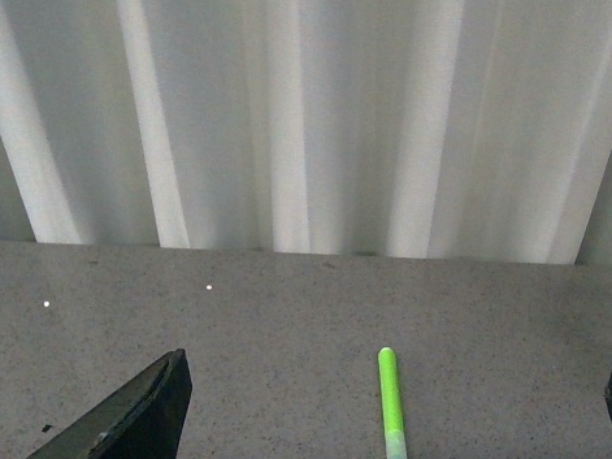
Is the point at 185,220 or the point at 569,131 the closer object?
the point at 569,131

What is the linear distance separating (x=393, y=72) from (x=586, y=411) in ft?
1.29

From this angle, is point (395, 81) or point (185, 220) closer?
point (395, 81)

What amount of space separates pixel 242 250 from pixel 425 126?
293 mm

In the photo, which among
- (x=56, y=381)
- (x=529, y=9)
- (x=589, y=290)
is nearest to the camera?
(x=56, y=381)

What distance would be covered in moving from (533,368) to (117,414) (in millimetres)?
470

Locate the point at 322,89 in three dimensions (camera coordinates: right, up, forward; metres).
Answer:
(0.019, 0.145, 0.550)

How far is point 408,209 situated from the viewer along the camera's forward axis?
619mm

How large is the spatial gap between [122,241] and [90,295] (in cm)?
15.5

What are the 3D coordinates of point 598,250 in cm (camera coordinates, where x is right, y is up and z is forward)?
(39.2, -2.7, 66.4)

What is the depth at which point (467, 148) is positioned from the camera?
0.59 m

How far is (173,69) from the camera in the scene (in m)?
0.56

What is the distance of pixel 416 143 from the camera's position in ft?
1.88

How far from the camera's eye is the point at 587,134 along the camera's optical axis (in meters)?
0.54

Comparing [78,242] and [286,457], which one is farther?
[78,242]

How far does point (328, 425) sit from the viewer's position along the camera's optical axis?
41.1 centimetres

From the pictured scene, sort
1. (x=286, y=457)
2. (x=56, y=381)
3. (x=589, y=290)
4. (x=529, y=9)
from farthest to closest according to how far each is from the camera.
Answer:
(x=589, y=290) → (x=529, y=9) → (x=56, y=381) → (x=286, y=457)

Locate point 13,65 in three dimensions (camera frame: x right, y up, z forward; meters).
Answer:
(-0.302, 0.169, 0.571)

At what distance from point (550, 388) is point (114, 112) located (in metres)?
0.56

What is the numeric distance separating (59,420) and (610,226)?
0.66 metres

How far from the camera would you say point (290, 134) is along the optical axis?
0.57 meters

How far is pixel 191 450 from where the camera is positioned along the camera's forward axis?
39.5cm

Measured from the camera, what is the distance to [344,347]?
497 mm
